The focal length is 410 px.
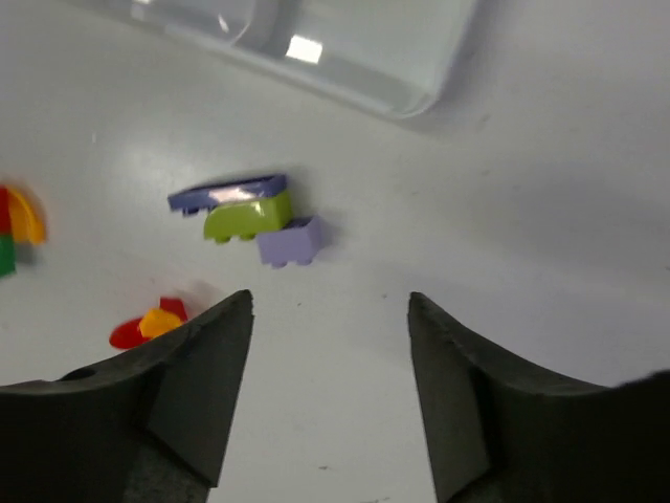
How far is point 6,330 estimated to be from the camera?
322 millimetres

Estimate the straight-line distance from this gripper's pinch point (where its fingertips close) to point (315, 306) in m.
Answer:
0.135

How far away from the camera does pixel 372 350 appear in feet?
0.945

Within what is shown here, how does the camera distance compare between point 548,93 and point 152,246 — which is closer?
point 548,93

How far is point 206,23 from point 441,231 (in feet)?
0.598

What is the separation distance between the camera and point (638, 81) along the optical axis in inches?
8.56

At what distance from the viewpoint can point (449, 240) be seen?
25.7cm

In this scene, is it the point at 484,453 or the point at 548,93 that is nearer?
the point at 484,453

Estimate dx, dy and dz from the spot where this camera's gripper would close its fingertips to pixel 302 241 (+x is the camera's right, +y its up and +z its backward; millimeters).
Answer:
(-18, 23, -87)

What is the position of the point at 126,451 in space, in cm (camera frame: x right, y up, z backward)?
(-3.4, -3.2, -6.4)

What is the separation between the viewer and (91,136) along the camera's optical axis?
264 millimetres

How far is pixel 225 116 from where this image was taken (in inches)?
9.82

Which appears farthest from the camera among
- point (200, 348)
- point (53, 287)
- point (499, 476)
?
point (53, 287)

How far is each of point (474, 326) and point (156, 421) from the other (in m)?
0.234

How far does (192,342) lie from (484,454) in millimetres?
66

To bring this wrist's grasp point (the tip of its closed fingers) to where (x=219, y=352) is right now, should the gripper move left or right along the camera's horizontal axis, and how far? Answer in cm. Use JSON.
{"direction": "left", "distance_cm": 2.8}

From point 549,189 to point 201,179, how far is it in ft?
0.701

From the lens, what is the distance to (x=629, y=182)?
23.4 cm

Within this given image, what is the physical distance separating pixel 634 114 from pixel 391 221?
0.146 meters

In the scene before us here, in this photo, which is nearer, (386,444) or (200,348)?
(200,348)

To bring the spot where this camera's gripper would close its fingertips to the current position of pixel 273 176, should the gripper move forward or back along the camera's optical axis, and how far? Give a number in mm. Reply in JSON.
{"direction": "forward", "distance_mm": 98}

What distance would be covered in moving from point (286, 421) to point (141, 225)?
0.591 feet

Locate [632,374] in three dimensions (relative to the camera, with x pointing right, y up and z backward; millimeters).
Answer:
(193, -83, -271)

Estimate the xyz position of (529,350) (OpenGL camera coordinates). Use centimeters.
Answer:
(12.5, -6.8, -27.4)

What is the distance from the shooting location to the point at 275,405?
31.3 centimetres

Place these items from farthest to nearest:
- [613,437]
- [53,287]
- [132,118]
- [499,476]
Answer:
[53,287] → [132,118] → [499,476] → [613,437]

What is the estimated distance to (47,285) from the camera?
304 mm
